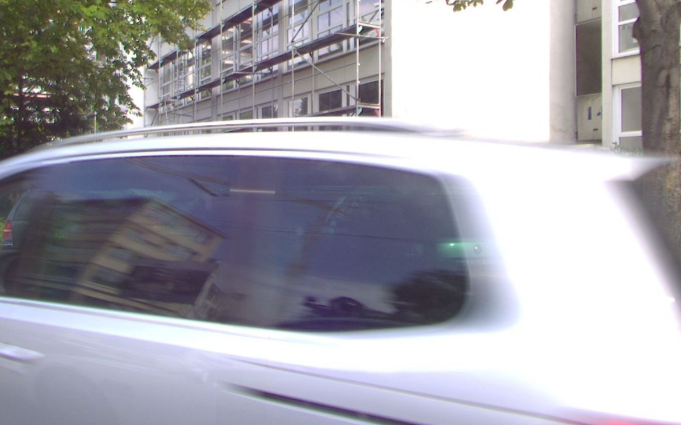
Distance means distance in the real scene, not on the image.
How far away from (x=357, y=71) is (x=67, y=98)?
31.3ft

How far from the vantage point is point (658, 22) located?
20.4ft

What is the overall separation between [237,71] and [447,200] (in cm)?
2167

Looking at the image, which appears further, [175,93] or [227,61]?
[175,93]

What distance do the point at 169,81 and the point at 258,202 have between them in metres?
30.0

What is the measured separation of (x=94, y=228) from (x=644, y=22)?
6.01 meters

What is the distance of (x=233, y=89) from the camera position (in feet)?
72.6

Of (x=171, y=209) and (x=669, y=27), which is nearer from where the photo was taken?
(x=171, y=209)

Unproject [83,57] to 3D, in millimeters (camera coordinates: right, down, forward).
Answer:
(-8293, -4776, 17117)

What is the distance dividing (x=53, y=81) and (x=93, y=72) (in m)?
4.40

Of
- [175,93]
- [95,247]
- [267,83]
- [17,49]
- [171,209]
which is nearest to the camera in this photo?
[171,209]

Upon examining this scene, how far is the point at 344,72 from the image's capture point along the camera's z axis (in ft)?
52.9

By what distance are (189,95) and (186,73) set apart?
3.79 ft

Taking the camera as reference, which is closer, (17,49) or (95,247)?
(95,247)

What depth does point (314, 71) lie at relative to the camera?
671 inches

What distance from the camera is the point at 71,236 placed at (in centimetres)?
348

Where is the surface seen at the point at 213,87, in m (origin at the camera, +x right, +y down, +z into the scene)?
(-5.42, -5.05, 23.13)

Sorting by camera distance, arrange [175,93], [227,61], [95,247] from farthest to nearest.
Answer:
[175,93], [227,61], [95,247]

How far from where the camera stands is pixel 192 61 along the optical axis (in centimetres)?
2660

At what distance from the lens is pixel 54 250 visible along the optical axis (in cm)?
337

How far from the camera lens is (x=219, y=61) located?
23.1 metres

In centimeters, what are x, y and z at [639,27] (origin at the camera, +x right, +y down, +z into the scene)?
(322, -195, 641)

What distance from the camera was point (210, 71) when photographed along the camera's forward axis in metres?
27.0
